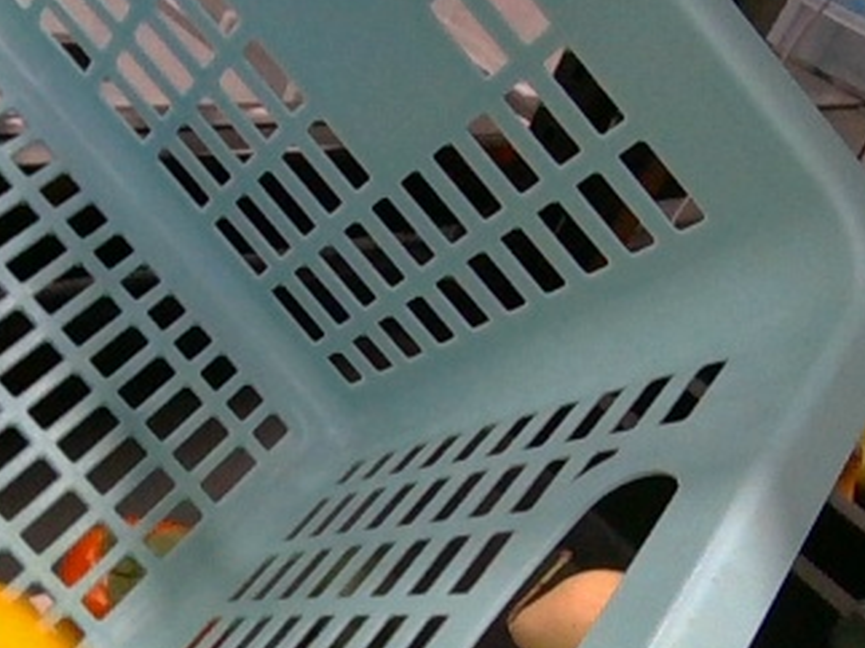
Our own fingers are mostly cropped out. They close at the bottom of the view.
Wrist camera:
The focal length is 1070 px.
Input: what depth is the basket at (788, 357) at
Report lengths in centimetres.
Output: 24.0 cm
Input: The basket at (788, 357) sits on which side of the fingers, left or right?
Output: right
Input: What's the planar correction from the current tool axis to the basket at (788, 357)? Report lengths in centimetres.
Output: 10.0 cm to the right; 4.3 cm down
